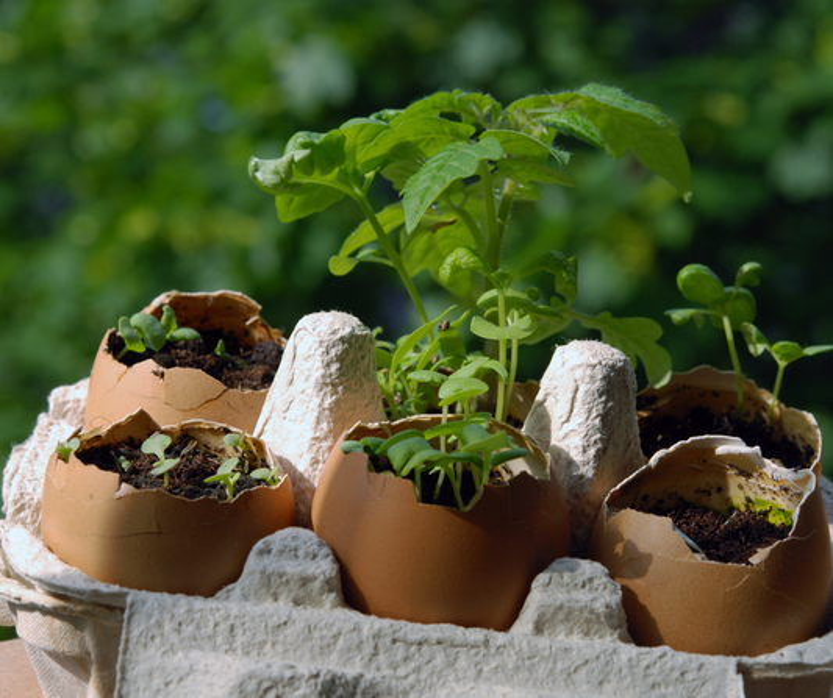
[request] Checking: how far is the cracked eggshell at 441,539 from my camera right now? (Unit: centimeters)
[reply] Looks like 20.3 centimeters.
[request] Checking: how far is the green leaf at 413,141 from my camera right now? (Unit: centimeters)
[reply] Looks like 23.5 centimeters.
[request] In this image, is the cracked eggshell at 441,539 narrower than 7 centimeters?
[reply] yes
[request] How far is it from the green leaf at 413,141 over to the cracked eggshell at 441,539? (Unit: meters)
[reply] They're about 0.079 meters apart.
